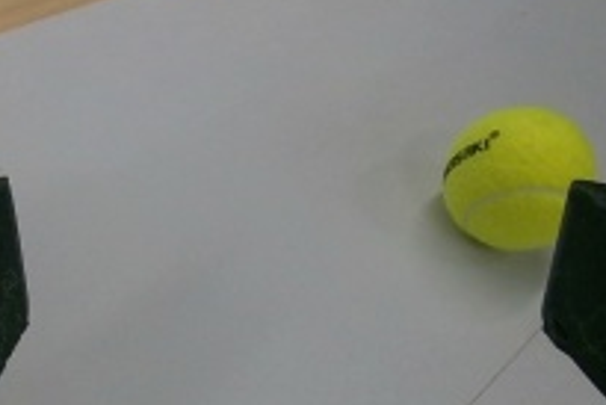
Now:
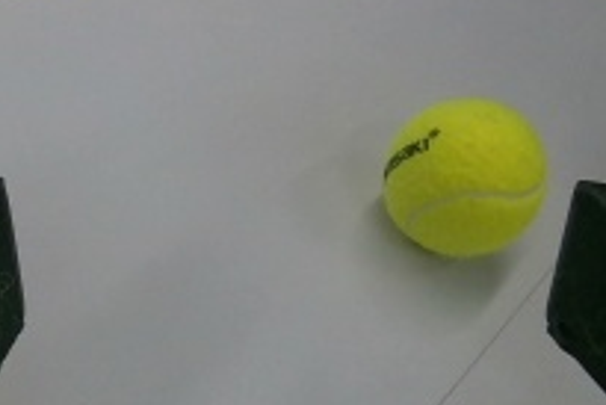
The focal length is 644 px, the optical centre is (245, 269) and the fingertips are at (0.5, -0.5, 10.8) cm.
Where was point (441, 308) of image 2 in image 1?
[489, 301]
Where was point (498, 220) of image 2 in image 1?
[551, 214]
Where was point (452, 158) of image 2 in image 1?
[512, 156]
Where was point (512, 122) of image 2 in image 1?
[566, 127]
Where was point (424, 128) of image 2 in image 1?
[484, 130]
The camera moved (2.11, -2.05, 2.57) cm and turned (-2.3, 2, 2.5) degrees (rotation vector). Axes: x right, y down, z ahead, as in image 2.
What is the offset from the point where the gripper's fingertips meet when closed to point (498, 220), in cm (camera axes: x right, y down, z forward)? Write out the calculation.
Match in image 1: (551, 214)
Lens distortion: small
With the camera's turn undone = (551, 214) rotated by (2.3, -2, -2.5) degrees = (522, 176)
Disparity in y = 176 − 220 = -44 px
Pixels from centre = 176 − 269 = -93 px
Depth = (focal length × move down − pixels from centre × move ahead) ÷ disparity = (644 × (-2.05) − (-93) × 2.57) ÷ (-44) = (-1320.2 − (-239.01)) ÷ (-44) = -1081.19 ÷ (-44) = 24.6 cm
Right of the camera = (x − centre x) × depth ÷ focal length = (498 − 245) × 24.6 ÷ 644 = 9.7 cm
Down from the camera = (y − centre y) × depth ÷ focal length = (220 − 269) × 24.6 ÷ 644 = -1.9 cm
From the fingertips = (right, down, depth) − fingertips = (9.7, -1.9, 24.6) − (0.5, -0.5, 10.8) = (9.2, -1.4, 13.8) cm
Between the fingers? no
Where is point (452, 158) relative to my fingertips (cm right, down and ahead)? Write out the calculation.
Match in image 1: (512, 156)
Lens distortion: small
With the camera's turn undone = (512, 156) rotated by (2.3, -2, -2.5) degrees = (482, 120)
Disparity in y = 120 − 158 = -38 px
Pixels from centre = 120 − 269 = -149 px
Depth = (focal length × move down − pixels from centre × move ahead) ÷ disparity = (644 × (-2.05) − (-149) × 2.57) ÷ (-38) = (-1320.2 − (-382.93)) ÷ (-38) = -937.27 ÷ (-38) = 24.7 cm
Right of the camera = (x − centre x) × depth ÷ focal length = (452 − 245) × 24.7 ÷ 644 = 7.9 cm
Down from the camera = (y − centre y) × depth ÷ focal length = (158 − 269) × 24.7 ÷ 644 = -4.3 cm
From the fingertips = (right, down, depth) − fingertips = (7.9, -4.3, 24.7) − (0.5, -0.5, 10.8) = (7.4, -3.8, 13.9) cm
Between the fingers? no
